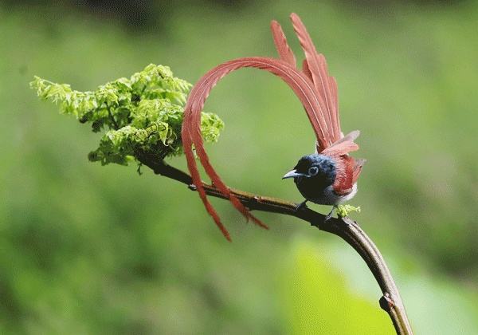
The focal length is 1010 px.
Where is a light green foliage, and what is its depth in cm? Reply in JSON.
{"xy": [132, 113], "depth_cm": 65.5}
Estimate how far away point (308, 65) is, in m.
0.655
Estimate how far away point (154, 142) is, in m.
0.622
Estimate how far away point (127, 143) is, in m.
0.619
